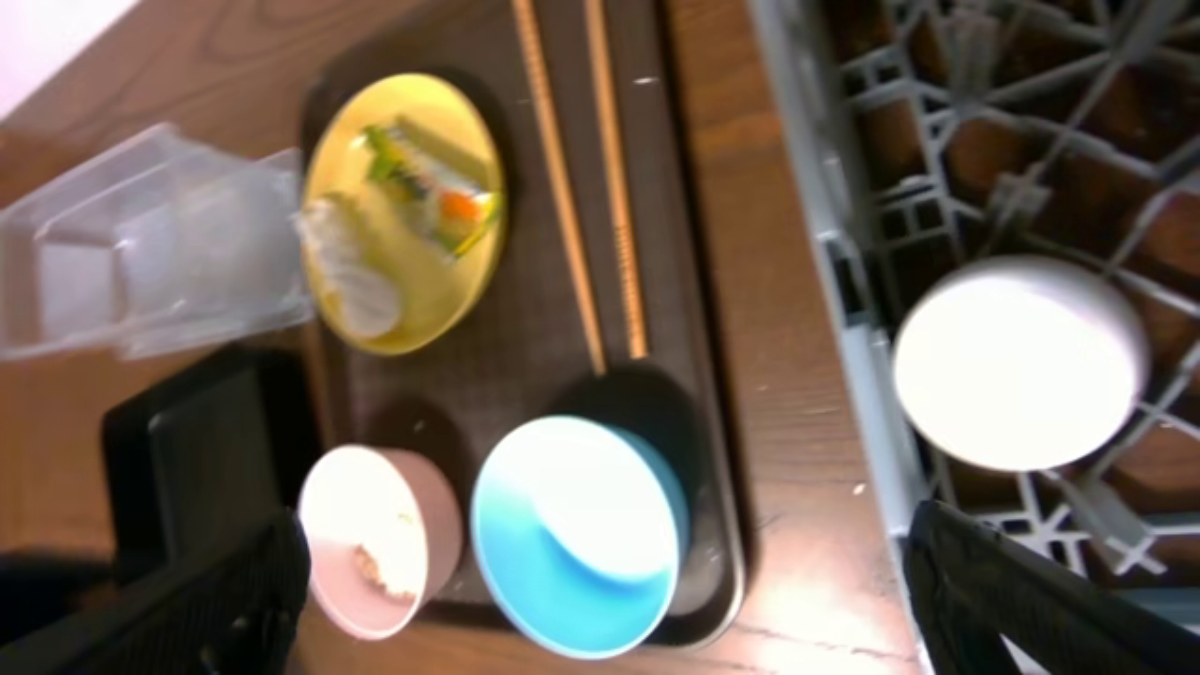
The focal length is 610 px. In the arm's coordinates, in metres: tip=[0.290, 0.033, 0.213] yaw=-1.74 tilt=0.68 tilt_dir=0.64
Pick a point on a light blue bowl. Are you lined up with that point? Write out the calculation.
Light blue bowl: at (576, 503)
Going straight down, the gripper lands at: (831, 418)
Error right in the image ≈ -0.137 m
Error up in the image ≈ -0.057 m
Image right, in the arm's axes = (cos(yaw), sin(yaw)) = (cos(-1.74), sin(-1.74)) = (-0.168, -0.986)
Image up, in the arm's axes = (-sin(yaw), cos(yaw)) = (0.986, -0.168)
Move = error right * image right + error up * image up = -0.137 * (-0.168, -0.986) + (-0.057) * (0.986, -0.168) = (-0.033, 0.145) m
Goal = tip + move = (0.290, 0.033) + (-0.033, 0.145) = (0.257, 0.178) m
Length of the move = sqrt((-0.033)^2 + 0.145^2) = 0.149 m
Lined up (within 0.02 m)? 0.149 >= 0.02, so no
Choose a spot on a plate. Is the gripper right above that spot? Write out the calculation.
Plate: at (415, 102)
Going straight down, the gripper lands at: (831, 418)
Error right in the image ≈ -0.255 m
Error up in the image ≈ 0.193 m
Image right, in the arm's axes = (cos(yaw), sin(yaw)) = (cos(-1.74), sin(-1.74)) = (-0.168, -0.986)
Image up, in the arm's axes = (-sin(yaw), cos(yaw)) = (0.986, -0.168)
Move = error right * image right + error up * image up = -0.255 * (-0.168, -0.986) + 0.193 * (0.986, -0.168) = (0.233, 0.219) m
Goal = tip + move = (0.290, 0.033) + (0.233, 0.219) = (0.523, 0.252) m
Length of the move = sqrt(0.233^2 + 0.219^2) = 0.320 m
Lined up (within 0.02 m)? 0.320 >= 0.02, so no
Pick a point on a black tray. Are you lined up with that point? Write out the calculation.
Black tray: at (432, 402)
Going straight down, the gripper lands at: (831, 418)
Error right in the image ≈ -0.254 m
Error up in the image ≈ -0.005 m (measured parallel to the ground, though from here the point appears above the landing spot)
Image right, in the arm's axes = (cos(yaw), sin(yaw)) = (cos(-1.74), sin(-1.74)) = (-0.168, -0.986)
Image up, in the arm's axes = (-sin(yaw), cos(yaw)) = (0.986, -0.168)
Move = error right * image right + error up * image up = -0.254 * (-0.168, -0.986) + (-0.005) * (0.986, -0.168) = (0.038, 0.251) m
Goal = tip + move = (0.290, 0.033) + (0.038, 0.251) = (0.328, 0.284) m
Length of the move = sqrt(0.038^2 + 0.251^2) = 0.254 m
Lined up (within 0.02 m)? 0.254 >= 0.02, so no
